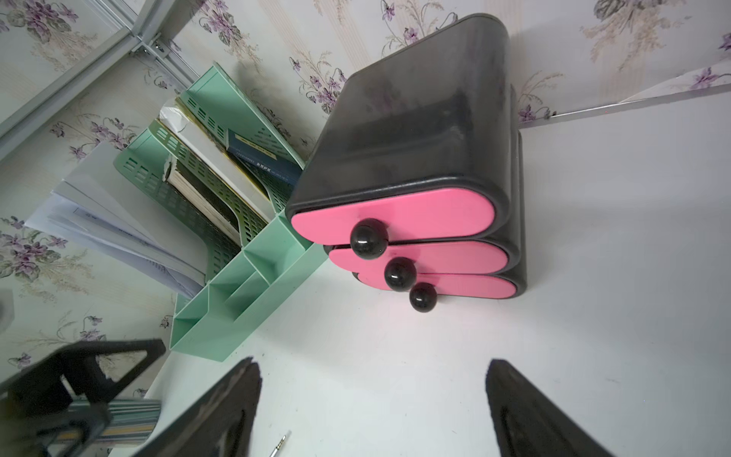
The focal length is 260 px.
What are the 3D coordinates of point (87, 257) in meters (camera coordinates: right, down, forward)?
(-0.544, 0.055, 0.498)

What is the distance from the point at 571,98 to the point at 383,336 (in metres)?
0.402

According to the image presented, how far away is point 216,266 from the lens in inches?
19.55

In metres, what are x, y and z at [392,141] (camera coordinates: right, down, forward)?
(0.020, -0.063, 0.202)

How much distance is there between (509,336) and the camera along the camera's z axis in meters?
0.252

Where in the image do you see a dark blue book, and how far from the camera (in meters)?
(265, 162), 0.507 meters

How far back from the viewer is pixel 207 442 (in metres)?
0.067

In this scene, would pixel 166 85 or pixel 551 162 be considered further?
pixel 166 85

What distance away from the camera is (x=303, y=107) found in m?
0.558

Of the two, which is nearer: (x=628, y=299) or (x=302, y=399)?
(x=628, y=299)

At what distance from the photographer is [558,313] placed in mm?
242

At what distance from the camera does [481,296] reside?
0.272m

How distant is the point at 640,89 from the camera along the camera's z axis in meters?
0.325

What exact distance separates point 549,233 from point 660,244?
0.082 meters

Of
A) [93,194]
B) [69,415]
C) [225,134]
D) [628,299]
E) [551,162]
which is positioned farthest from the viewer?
[225,134]

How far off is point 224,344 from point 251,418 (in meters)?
0.419

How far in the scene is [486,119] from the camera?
177mm

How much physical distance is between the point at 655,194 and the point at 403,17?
14.00 inches
